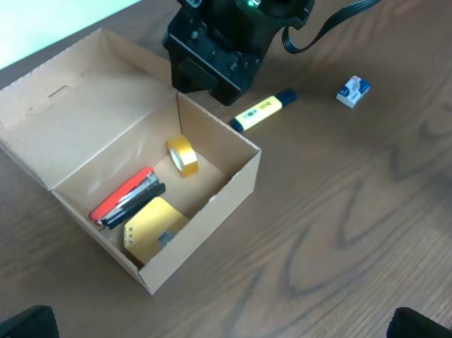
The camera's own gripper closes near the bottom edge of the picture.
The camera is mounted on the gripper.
Does the unclosed cardboard box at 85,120 sit on the left-hand side of the gripper in this picture? Yes
70 centimeters forward along the gripper axis — would that still leave it short of the yellow tape roll at 184,155? No
The yellow tape roll at 184,155 sits on which side of the fingers, left or right? left
